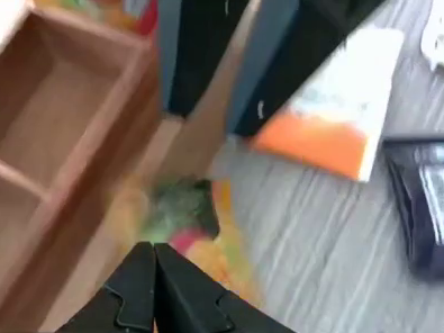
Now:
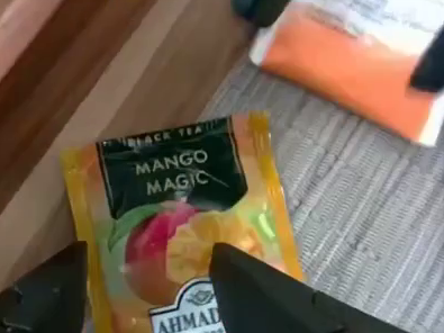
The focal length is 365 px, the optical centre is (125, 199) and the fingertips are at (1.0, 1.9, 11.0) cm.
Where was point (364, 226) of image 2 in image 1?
[330, 246]
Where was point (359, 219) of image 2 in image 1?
[325, 241]
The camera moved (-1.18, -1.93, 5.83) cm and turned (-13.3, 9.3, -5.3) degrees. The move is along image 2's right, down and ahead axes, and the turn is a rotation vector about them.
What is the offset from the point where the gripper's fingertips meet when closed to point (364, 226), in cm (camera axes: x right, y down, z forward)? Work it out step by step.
Same point in image 1: (330, 246)
Lens distortion: small
With the camera's turn undone = (330, 246) rotated by (13.3, -9.3, 5.3) degrees = (256, 175)
Parallax in x = 256 - 364 = -108 px
Pixels from centre = 256 - 125 = 131 px
Depth = (focal length * move right - pixels from centre * move ahead) / parallax = (365 * (-1.18) - 131 * 5.83) / (-108) = (-430.7 - 763.73) / (-108) = -1194.43 / (-108) = 11.1 cm
Right of the camera = (x - centre x) * depth / focal length = (364 - 125) * 11.1 / 365 = 7.3 cm
Down from the camera = (y - centre y) * depth / focal length = (226 - 199) * 11.1 / 365 = 0.8 cm
From the fingertips = (right, down, depth) - fingertips = (7.3, 0.8, 11.1) - (1.0, 1.9, 11.0) = (6.3, -1.1, 0.1) cm
Would closing now pinch that exact spot? no
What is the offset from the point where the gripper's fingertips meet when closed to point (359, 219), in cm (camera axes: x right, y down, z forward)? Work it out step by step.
Same point in image 1: (325, 241)
Lens distortion: small
With the camera's turn undone = (325, 241) rotated by (13.3, -9.3, 5.3) degrees = (252, 170)
Parallax in x = 252 - 359 = -107 px
Pixels from centre = 252 - 125 = 127 px
Depth = (focal length * move right - pixels from centre * move ahead) / parallax = (365 * (-1.18) - 127 * 5.83) / (-107) = (-430.7 - 740.41) / (-107) = -1171.11 / (-107) = 10.9 cm
Right of the camera = (x - centre x) * depth / focal length = (359 - 125) * 10.9 / 365 = 7.0 cm
Down from the camera = (y - centre y) * depth / focal length = (219 - 199) * 10.9 / 365 = 0.6 cm
From the fingertips = (right, down, depth) - fingertips = (7.0, 0.6, 10.9) - (1.0, 1.9, 11.0) = (6.0, -1.3, -0.1) cm
Would closing now pinch that exact spot? no
